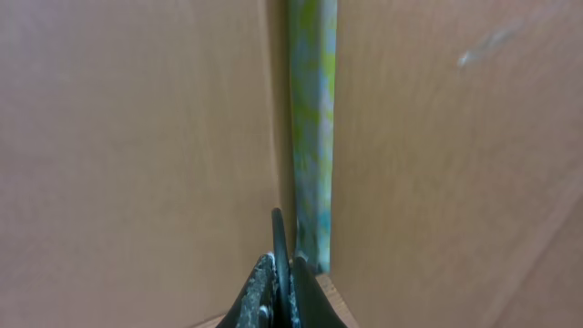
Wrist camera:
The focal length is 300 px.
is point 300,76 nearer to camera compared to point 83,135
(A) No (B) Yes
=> A
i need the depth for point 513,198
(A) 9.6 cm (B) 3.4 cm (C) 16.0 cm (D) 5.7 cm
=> C
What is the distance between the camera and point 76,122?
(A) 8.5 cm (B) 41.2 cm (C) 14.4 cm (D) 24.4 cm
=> D
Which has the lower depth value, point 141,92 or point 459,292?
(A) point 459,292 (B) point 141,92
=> A
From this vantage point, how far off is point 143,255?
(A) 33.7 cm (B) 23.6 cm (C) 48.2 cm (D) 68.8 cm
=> A
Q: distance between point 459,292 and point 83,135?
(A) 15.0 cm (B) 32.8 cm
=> B
